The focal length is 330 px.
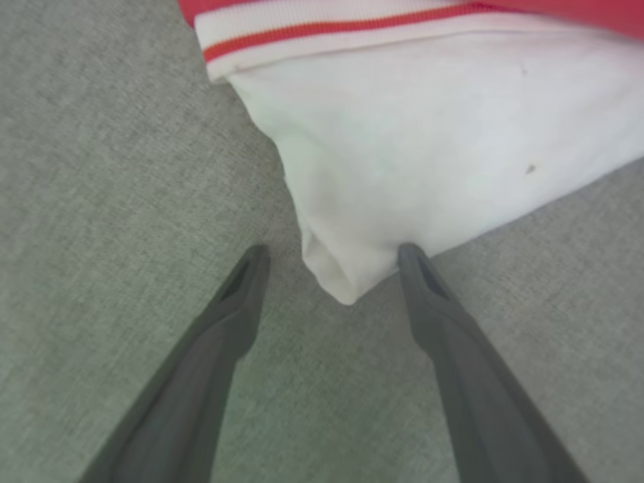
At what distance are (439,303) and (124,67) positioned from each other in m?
0.12

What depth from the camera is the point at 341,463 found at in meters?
0.11

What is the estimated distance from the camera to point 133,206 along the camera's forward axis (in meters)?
0.10

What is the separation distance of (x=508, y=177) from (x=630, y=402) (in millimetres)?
93

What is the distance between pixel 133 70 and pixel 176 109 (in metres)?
0.02

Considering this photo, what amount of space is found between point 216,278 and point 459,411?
75 mm

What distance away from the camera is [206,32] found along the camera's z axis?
89mm

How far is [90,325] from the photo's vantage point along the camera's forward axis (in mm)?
108

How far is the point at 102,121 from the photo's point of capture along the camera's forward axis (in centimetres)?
10.6

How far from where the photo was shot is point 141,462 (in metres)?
0.05

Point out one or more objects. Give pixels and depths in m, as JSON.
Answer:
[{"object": "white sleeve", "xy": [457, 147], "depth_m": 0.093}]

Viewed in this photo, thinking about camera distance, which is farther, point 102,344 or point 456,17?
point 102,344

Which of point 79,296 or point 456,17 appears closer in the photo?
point 456,17

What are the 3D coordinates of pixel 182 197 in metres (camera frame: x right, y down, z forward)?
(-0.043, -0.014, 0.104)

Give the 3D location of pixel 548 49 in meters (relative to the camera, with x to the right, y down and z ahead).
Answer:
(0.066, -0.056, 0.087)

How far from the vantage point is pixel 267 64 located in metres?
0.09

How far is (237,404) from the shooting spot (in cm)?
10.6

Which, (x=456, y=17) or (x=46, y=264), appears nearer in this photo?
(x=456, y=17)
